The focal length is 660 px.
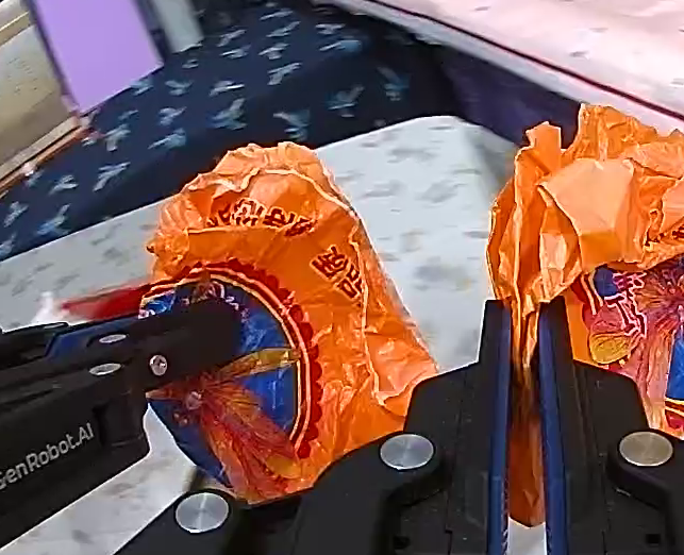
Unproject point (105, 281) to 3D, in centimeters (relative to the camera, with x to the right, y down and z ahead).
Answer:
(-21.1, 1.0, 56.1)

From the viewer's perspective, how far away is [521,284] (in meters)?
0.123

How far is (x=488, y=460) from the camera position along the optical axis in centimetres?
8.6

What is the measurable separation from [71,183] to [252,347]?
2.360 feet

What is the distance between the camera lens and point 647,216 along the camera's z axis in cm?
12.2

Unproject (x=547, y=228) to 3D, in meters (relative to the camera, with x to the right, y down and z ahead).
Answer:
(0.040, -0.009, 0.124)

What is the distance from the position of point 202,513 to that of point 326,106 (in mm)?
827

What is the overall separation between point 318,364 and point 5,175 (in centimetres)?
87.0

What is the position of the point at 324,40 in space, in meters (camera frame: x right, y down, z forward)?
(-0.033, -0.324, 0.880)

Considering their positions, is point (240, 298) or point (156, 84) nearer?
point (240, 298)

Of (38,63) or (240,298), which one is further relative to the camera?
(38,63)

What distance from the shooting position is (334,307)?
197mm

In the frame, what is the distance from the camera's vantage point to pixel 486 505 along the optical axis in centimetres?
7.9

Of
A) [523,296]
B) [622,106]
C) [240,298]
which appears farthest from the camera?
[622,106]

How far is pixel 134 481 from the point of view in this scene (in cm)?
38.4

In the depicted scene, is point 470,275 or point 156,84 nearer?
point 470,275

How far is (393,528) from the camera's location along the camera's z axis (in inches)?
3.03

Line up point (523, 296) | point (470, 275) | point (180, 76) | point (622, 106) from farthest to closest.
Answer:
point (180, 76) → point (622, 106) → point (470, 275) → point (523, 296)

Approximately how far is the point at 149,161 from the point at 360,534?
770 millimetres

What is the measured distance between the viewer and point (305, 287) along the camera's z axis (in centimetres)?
19.5

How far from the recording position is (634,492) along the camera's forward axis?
0.242 feet

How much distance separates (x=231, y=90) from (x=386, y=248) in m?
0.497

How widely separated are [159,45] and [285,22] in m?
0.242
